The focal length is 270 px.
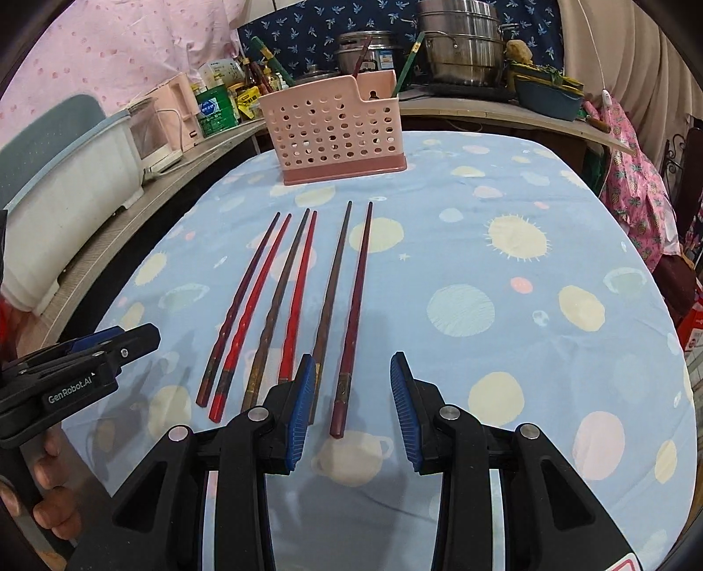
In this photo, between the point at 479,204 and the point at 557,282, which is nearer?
the point at 557,282

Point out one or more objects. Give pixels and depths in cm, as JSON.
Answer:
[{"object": "basket", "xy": [336, 132], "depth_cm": 31.2}]

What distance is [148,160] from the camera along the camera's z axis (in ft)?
1.534

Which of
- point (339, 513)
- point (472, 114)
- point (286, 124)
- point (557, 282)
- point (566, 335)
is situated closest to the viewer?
point (339, 513)

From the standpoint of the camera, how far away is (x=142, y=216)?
321 mm

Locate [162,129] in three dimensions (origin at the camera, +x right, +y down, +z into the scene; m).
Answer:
(-0.508, -0.442, 0.489)

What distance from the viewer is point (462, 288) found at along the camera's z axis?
0.636 feet

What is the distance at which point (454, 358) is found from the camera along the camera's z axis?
0.523ft

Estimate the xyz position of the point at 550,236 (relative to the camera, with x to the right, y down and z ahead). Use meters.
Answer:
(0.194, -0.058, 0.213)

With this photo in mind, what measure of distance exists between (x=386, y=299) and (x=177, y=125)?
0.781 metres

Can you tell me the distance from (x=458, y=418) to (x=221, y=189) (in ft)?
1.690

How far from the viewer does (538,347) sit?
148 mm

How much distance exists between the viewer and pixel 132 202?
37.7 centimetres

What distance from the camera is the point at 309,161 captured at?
0.351 m

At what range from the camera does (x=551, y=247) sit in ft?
0.666

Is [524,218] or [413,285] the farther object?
[524,218]

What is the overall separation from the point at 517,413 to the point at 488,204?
8.68 inches

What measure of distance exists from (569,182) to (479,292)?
0.288 meters
